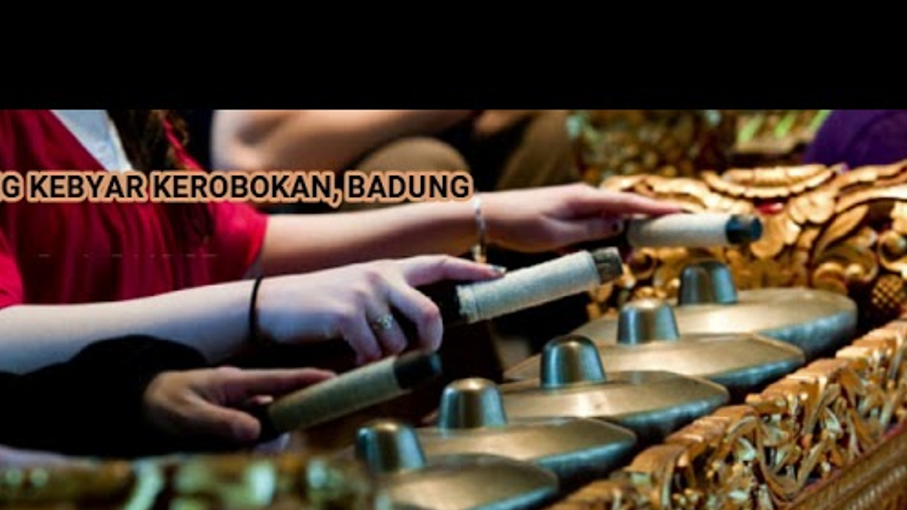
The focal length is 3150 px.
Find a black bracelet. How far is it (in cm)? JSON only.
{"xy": [255, 313], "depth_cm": 266.9}
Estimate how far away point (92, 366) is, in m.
2.573
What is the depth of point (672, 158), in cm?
379.9
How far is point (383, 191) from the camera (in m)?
2.829
